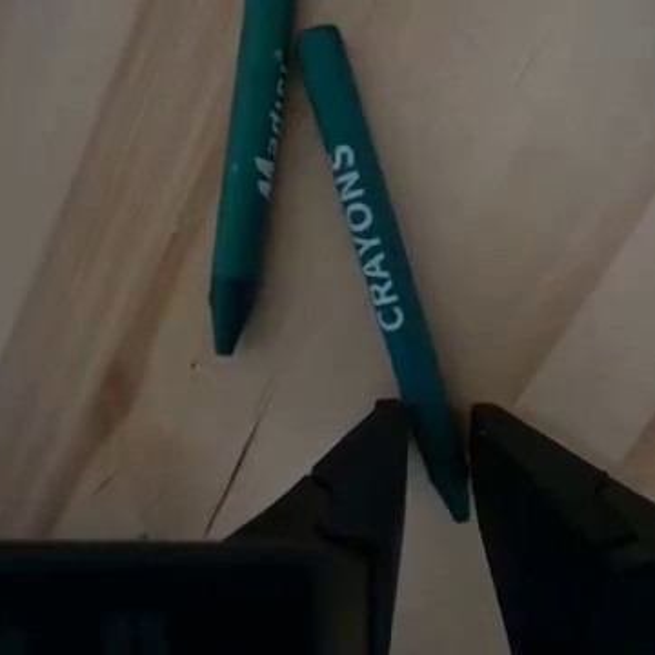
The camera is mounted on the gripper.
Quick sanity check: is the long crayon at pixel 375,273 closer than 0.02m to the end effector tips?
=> No
